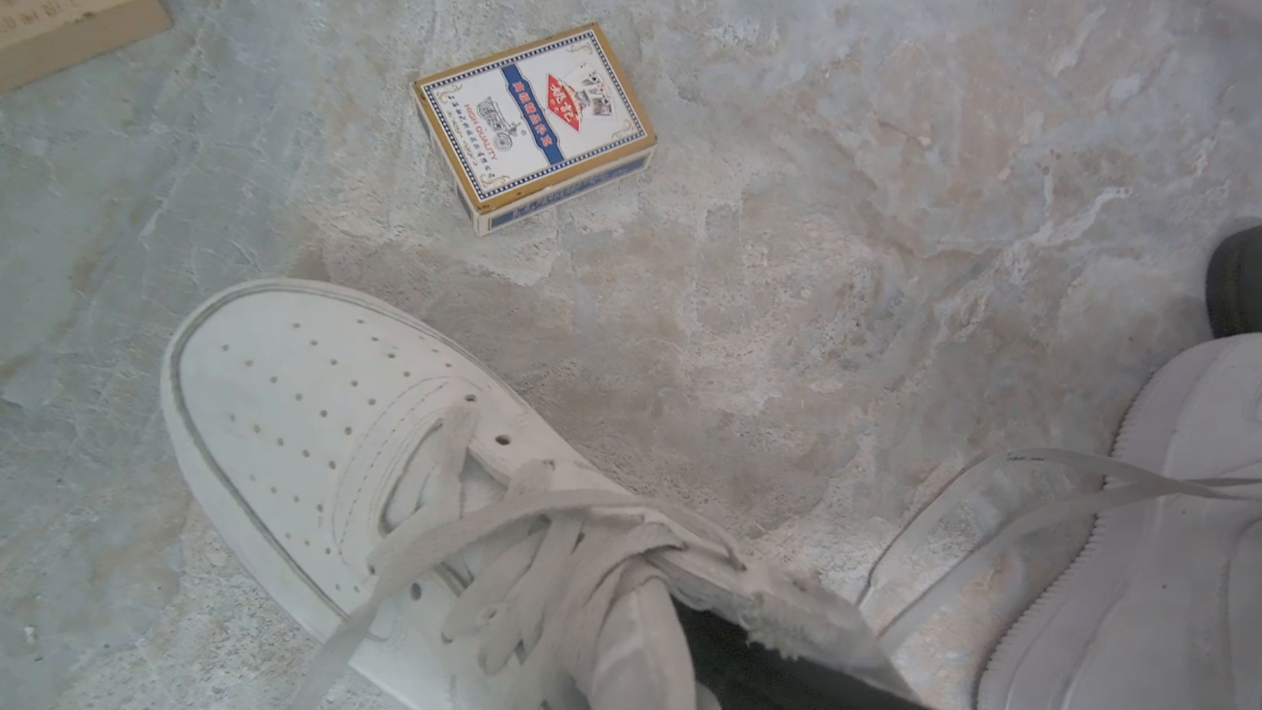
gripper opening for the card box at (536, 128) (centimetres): 8.5
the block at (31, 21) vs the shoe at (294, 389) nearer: shoe
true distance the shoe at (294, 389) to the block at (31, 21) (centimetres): 17.6
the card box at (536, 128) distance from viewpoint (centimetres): 21.5
